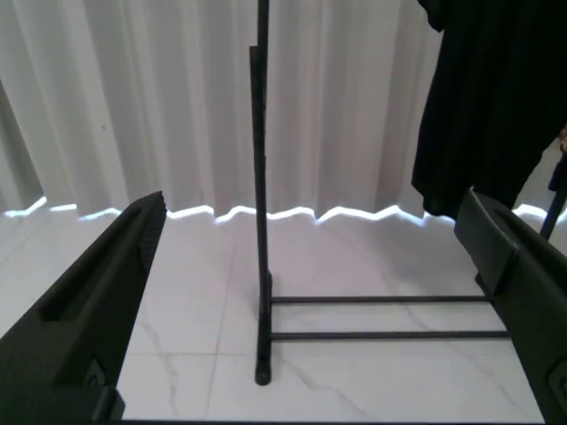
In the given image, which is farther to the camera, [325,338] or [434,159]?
[325,338]

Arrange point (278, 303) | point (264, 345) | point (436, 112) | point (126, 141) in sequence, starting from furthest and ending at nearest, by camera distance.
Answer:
point (126, 141)
point (278, 303)
point (264, 345)
point (436, 112)

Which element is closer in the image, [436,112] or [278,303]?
[436,112]

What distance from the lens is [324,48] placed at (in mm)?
1258

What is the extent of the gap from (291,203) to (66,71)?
0.92 meters

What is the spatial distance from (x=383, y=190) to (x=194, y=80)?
848 mm

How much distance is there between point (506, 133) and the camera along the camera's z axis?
0.78m

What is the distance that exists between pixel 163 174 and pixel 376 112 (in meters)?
0.83

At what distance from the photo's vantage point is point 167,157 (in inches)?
56.27

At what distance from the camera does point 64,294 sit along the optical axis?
13.9 centimetres

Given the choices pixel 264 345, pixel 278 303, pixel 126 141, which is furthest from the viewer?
pixel 126 141

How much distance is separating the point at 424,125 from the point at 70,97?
115.1 centimetres

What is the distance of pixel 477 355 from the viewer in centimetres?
103.0

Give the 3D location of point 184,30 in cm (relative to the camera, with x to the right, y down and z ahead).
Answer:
(-31.5, -58.3, 121.4)

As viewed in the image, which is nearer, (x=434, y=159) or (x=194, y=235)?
(x=434, y=159)

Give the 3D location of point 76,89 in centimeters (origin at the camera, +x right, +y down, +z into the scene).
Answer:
(-70.7, -42.1, 128.8)

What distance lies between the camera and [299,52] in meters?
1.26

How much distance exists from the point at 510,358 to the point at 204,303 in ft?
2.86

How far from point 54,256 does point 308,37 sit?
1.15m

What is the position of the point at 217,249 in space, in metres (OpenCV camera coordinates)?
(-0.237, 0.135, 1.378)

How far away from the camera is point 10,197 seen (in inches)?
59.70

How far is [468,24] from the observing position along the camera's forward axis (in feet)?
2.54

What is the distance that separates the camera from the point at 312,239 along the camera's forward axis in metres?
1.45
